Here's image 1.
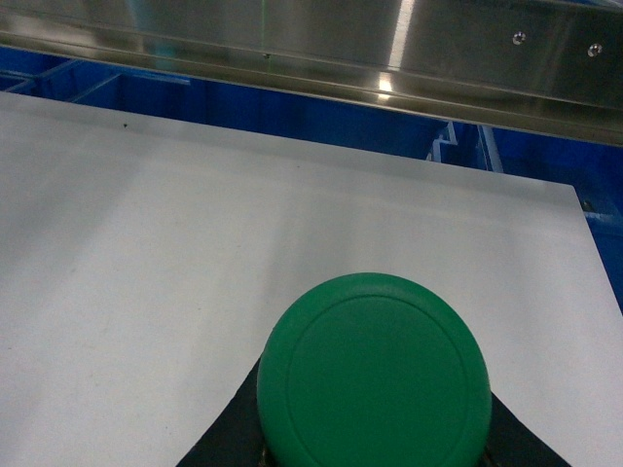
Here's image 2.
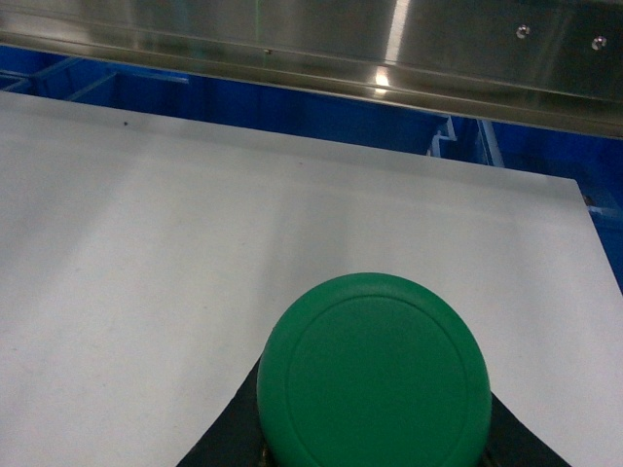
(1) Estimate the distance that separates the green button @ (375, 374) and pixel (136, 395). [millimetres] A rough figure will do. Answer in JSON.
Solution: {"result_mm": 244}
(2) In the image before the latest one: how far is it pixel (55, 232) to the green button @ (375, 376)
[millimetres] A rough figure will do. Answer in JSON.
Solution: {"result_mm": 365}
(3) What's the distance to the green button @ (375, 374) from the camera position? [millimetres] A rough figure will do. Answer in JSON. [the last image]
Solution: {"result_mm": 64}
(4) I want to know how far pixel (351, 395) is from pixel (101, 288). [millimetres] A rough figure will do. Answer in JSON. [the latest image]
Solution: {"result_mm": 297}
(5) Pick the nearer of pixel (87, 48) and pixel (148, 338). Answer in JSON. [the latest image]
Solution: {"result": "pixel (148, 338)"}
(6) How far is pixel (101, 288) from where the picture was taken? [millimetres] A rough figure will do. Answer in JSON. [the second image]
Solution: {"result_mm": 302}
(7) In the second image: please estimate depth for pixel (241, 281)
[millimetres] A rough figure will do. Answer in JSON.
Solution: {"result_mm": 314}
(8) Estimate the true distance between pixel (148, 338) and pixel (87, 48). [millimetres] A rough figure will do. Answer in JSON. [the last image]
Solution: {"result_mm": 278}
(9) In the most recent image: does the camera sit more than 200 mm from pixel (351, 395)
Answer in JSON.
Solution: {"result": false}
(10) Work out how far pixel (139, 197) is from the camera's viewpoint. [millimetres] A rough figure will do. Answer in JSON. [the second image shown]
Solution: {"result_mm": 365}
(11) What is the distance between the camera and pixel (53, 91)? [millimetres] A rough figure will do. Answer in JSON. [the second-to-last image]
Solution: {"result_mm": 1032}
